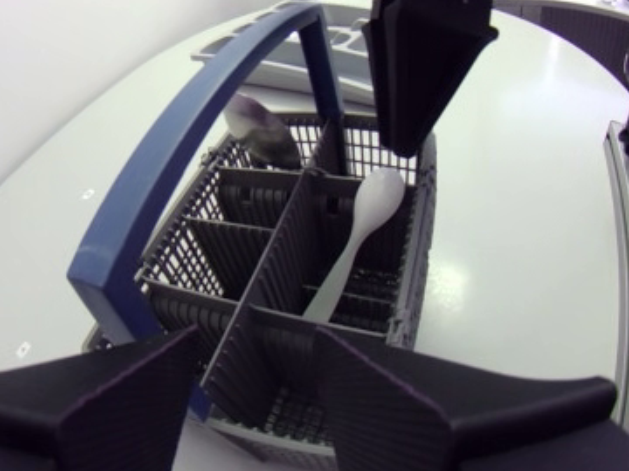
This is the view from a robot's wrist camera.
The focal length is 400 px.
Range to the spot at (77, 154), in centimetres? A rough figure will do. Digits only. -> 55
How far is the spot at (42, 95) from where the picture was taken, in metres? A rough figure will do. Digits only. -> 0.59
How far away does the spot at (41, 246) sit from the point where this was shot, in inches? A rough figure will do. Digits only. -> 16
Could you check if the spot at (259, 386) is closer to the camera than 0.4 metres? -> yes
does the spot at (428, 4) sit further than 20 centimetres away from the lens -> no
